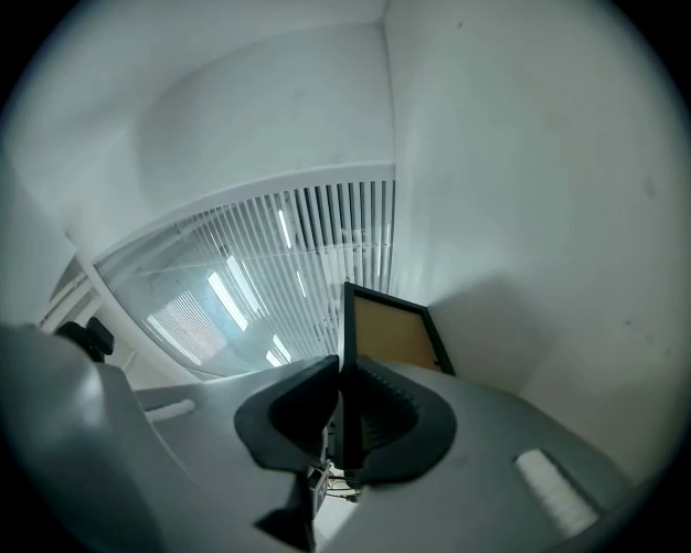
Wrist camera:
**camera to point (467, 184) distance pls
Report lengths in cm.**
approximately 9.6 centimeters

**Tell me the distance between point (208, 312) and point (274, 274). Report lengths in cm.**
approximately 41.6 centimeters

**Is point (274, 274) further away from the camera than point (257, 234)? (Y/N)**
Y

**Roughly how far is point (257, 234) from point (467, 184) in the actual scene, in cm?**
approximately 43.6 centimeters

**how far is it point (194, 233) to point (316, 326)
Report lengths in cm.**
approximately 50.5 centimeters

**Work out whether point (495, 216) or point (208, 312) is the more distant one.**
point (208, 312)

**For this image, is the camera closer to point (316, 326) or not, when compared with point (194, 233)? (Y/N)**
N

